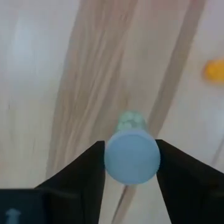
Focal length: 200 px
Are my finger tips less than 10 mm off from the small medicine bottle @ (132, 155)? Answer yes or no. No.
